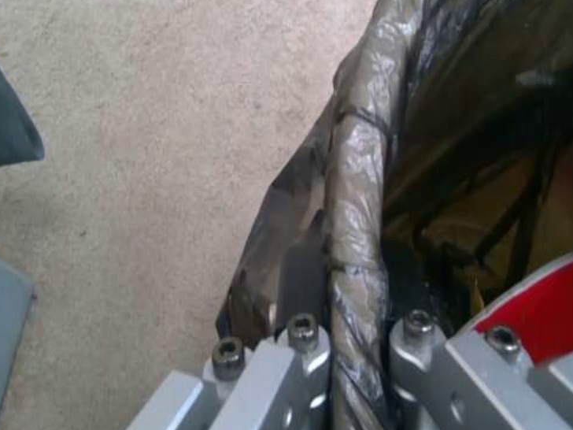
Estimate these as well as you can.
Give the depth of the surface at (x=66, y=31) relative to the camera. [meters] 0.453 m
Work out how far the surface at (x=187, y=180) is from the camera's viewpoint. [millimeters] 401 mm
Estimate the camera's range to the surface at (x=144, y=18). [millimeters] 459 mm
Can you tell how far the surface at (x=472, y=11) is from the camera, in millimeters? 162 mm
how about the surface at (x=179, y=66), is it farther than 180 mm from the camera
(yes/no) yes
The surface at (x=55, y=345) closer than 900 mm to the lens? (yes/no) yes
